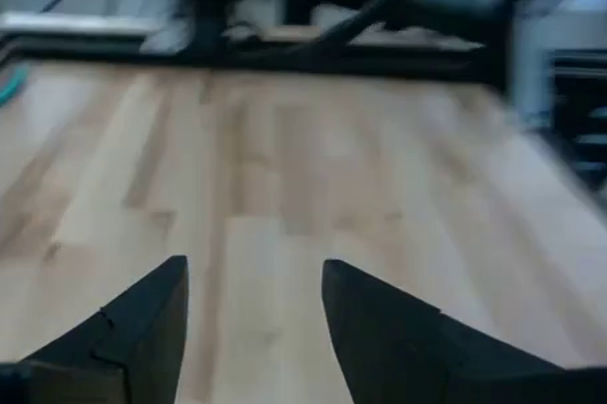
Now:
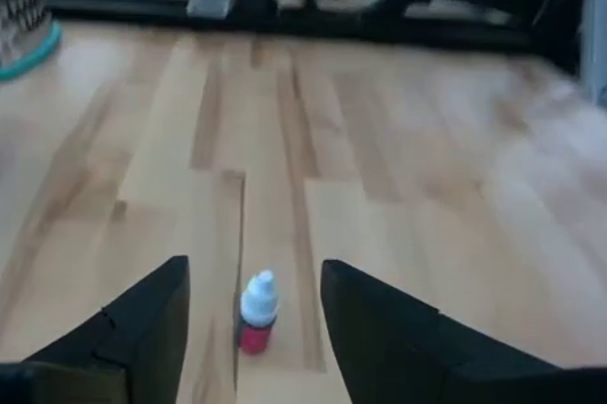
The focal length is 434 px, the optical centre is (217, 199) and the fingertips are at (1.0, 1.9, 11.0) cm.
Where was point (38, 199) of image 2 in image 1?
out of view
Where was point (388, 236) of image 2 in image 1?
[297, 269]
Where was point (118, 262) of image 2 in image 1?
[46, 301]
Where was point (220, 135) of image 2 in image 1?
[158, 174]
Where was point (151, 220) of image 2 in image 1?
[81, 260]
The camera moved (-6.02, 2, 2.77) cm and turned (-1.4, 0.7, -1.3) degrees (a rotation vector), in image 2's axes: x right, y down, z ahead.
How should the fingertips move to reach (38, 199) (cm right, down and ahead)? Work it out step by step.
Same point in image 1: out of view, so can't triangulate
Depth ≈ 29.4 cm
Right of the camera = (x - centre x) × depth / focal length = (38 - 217) × 29.4 / 434 = -12.1 cm
Down from the camera = (y - centre y) × depth / focal length = (199 - 199) × 29.4 / 434 = 0.0 cm
Offset = (right, down, depth) - fingertips = (-12.1, 0.0, 29.4) - (1.0, 1.9, 11.0) = (-13.1, -1.9, 18.4) cm
Would the fingertips close on that exact spot? no
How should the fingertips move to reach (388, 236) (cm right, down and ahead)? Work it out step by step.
Same point in image 1: (297, 269)
Lens distortion: small
Corrected for the turn = (297, 269) rotated by (1.4, -0.7, 1.3) degrees = (290, 260)
Parallax in x = 290 - 388 = -98 px
Pixels from centre = 290 - 217 = 73 px
Depth = (focal length × move right - pixels from centre × move ahead) / parallax = (434 × (-6.02) - 73 × 2.77) / (-98) = (-2612.68 - 202.21) / (-98) = -2814.89 / (-98) = 28.7 cm
Right of the camera = (x - centre x) × depth / focal length = (388 - 217) × 28.7 / 434 = 11.3 cm
Down from the camera = (y - centre y) × depth / focal length = (236 - 199) × 28.7 / 434 = 2.4 cm
Offset = (right, down, depth) - fingertips = (11.3, 2.4, 28.7) - (1.0, 1.9, 11.0) = (10.3, 0.5, 17.7) cm
Would the fingertips close on that exact spot? no
